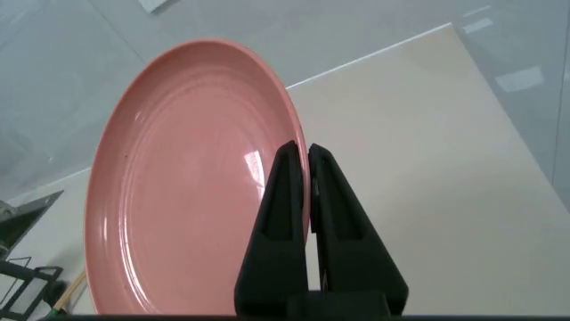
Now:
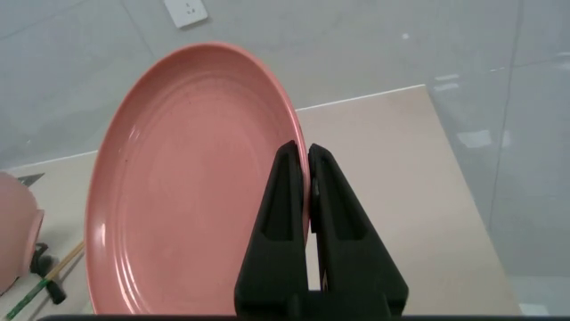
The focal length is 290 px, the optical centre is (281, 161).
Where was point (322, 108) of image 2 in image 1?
[328, 75]
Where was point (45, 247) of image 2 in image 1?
[60, 270]
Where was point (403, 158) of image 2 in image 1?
[432, 121]
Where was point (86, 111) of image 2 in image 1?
[86, 121]
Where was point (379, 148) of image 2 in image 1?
[400, 113]
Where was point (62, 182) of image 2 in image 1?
[77, 197]
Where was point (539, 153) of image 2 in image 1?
out of view
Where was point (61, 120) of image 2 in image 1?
[65, 135]
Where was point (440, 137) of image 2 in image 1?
[479, 86]
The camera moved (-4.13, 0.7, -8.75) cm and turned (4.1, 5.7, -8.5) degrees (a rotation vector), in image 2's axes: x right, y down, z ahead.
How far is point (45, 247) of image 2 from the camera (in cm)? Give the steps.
Same point in image 1: (60, 270)
Lens distortion: small
With the camera's turn undone = (60, 270) rotated by (-4.1, -5.7, 8.5) degrees = (-14, 265)
Parallax in x = -14 − 45 = -59 px
Pixels from centre = -14 − 281 = -295 px
Depth = (focal length × move right − pixels from centre × move ahead) ÷ parallax = (290 × (-4.13) − (-295) × (-8.75)) ÷ (-59) = (-1197.7 − 2581.25) ÷ (-59) = -3778.95 ÷ (-59) = 64.0 cm
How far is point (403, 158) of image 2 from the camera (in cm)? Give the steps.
Same point in image 1: (432, 121)
Lens distortion: small
With the camera's turn undone = (432, 121) rotated by (-4.1, -5.7, 8.5) degrees = (399, 163)
Parallax in y = 163 − 158 = 5 px, too small to triangulate
Depth by eye ≈ 47.2 cm
